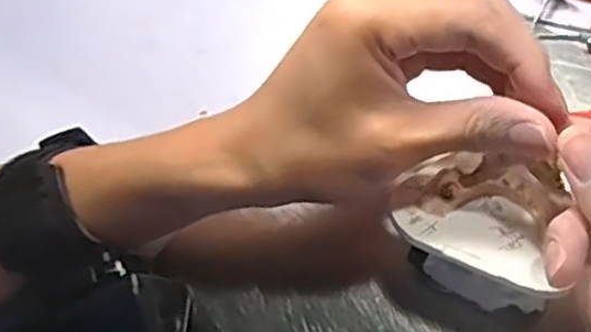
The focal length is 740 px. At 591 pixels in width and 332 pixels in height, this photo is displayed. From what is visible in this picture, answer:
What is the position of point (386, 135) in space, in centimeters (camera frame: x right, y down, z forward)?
(3.3, -1.1, 26.2)

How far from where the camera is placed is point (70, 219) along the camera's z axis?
12.07 inches

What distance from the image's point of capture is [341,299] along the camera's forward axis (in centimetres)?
34.0

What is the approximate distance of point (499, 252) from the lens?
27.7cm

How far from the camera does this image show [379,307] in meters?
0.336

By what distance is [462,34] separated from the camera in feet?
0.816

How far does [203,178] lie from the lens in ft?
0.948

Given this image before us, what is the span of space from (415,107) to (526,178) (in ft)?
0.230

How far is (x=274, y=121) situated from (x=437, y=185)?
73 millimetres

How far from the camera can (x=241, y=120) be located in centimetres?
28.6

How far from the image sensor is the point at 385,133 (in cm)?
26.2

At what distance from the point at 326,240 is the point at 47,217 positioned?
13.0 cm

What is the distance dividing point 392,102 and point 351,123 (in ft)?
0.053

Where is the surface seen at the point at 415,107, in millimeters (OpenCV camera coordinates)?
(43, -21, 261)

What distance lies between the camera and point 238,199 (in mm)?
294

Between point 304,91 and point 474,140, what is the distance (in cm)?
6.3

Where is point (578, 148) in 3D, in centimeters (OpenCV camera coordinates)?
(9.6, -0.6, 23.8)
